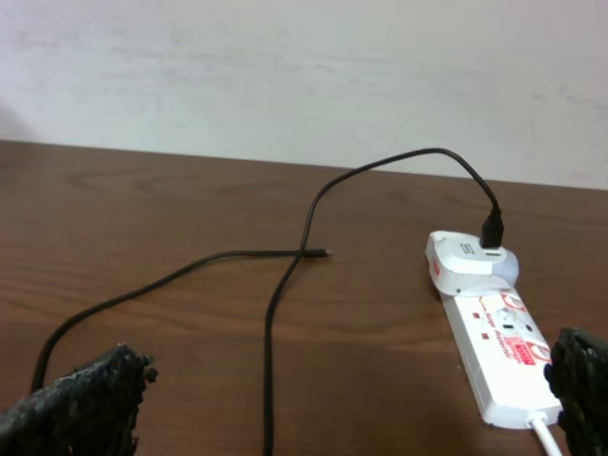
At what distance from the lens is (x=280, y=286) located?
1.215 ft

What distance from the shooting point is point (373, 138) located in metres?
0.58

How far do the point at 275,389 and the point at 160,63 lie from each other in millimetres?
468

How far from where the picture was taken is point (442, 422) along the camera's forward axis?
0.26 m

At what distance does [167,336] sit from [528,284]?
12.98 inches

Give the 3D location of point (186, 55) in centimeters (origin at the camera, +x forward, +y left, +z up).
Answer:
(55.5, 15.5, 23.0)

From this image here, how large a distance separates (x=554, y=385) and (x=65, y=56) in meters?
0.67

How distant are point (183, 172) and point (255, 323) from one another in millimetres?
306

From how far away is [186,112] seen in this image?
1.945 ft

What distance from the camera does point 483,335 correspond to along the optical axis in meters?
0.29

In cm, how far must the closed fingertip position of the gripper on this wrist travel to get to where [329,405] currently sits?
19.5

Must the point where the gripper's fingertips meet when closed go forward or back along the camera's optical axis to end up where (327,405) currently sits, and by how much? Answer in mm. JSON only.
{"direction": "forward", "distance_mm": 176}

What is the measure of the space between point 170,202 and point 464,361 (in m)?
0.37

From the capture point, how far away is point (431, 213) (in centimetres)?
49.9

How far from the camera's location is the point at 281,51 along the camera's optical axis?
538mm

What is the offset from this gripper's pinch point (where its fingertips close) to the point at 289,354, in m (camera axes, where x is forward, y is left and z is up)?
(0.213, 0.017, -0.059)

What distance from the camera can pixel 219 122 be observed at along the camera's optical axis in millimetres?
595

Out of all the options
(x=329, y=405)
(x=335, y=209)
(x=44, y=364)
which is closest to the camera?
(x=329, y=405)

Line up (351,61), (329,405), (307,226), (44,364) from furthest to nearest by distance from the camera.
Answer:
(351,61) → (307,226) → (44,364) → (329,405)

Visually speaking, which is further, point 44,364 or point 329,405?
point 44,364

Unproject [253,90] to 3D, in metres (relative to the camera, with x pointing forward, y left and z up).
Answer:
(0.567, 0.068, 0.188)

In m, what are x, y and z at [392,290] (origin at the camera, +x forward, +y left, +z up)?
(0.374, -0.081, -0.058)

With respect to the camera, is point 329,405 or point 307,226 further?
point 307,226

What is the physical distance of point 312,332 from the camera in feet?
1.07

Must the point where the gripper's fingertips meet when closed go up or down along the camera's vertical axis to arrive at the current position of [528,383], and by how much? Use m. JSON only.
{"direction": "down", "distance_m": 0.065}

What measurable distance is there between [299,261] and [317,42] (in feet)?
0.98
